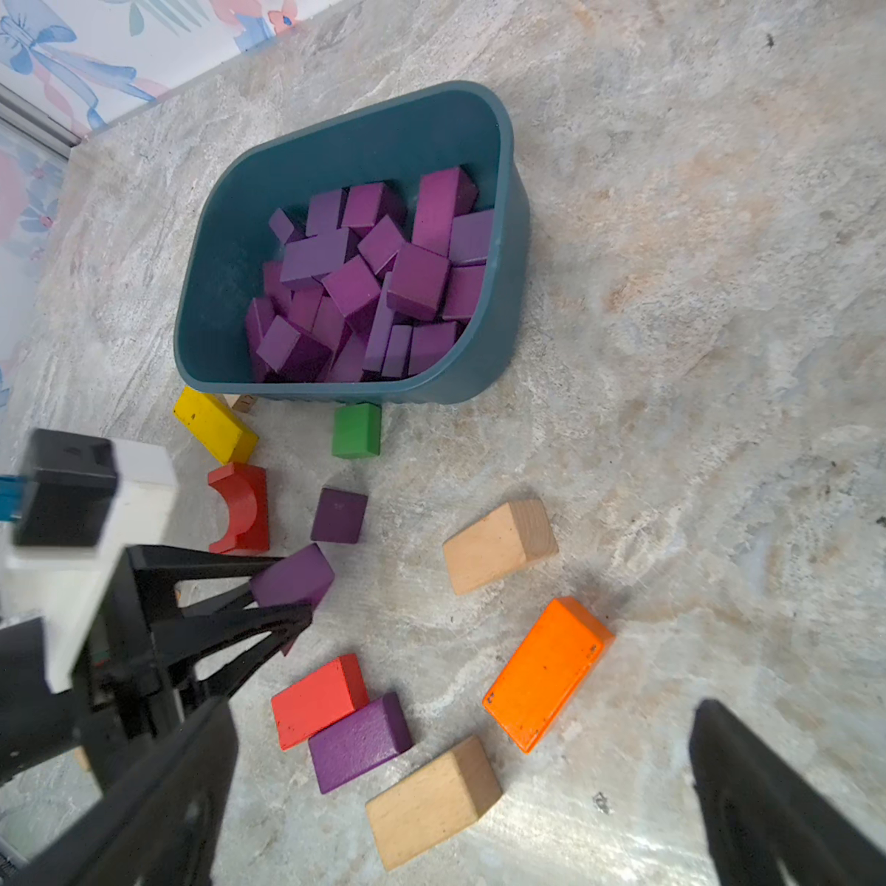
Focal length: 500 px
Prompt: Trimming the picture from its right side, which would disappear sooner: the orange block near (x=567, y=641) or the green wooden cube near (x=355, y=419)?
[1] the orange block [2] the green wooden cube
Response: 1

Prompt: In a mirror-image copy of the picture, is the orange block near (x=567, y=641) farther right than the green wooden cube near (x=355, y=419)?
[1] yes [2] no
Response: 2

Prompt: With y pointing up, when moving the mouse from the orange block near (x=567, y=641) to the green wooden cube near (x=355, y=419), is the vertical offset negative or positive?
[1] positive [2] negative
Response: 1

